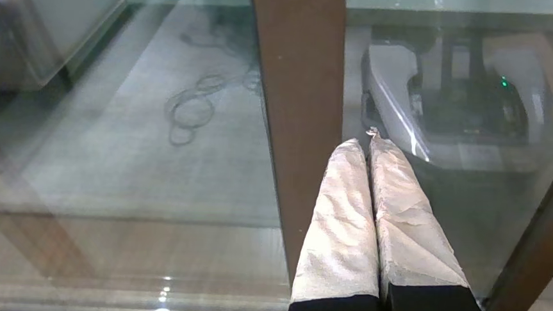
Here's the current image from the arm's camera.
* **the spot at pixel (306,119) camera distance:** 42.6cm.
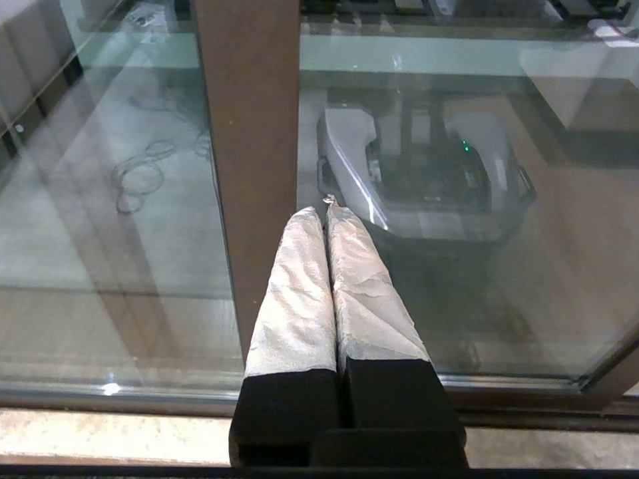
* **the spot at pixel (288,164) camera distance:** 40.4cm.
